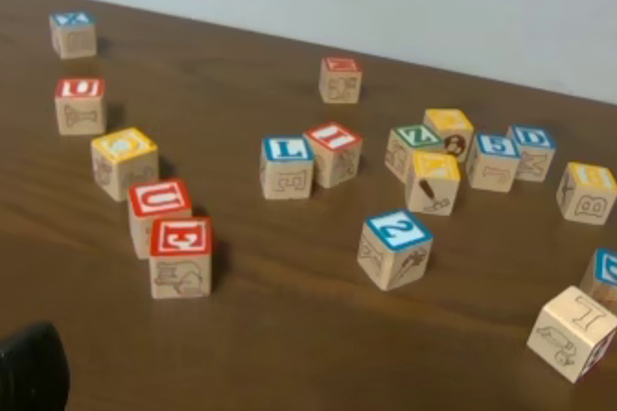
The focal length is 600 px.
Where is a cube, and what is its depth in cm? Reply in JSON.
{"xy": [124, 153], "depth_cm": 36.0}
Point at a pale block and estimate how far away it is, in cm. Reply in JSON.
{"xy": [616, 281], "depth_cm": 32.9}
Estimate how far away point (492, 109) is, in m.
0.56
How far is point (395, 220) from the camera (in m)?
0.35
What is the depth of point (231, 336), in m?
0.30
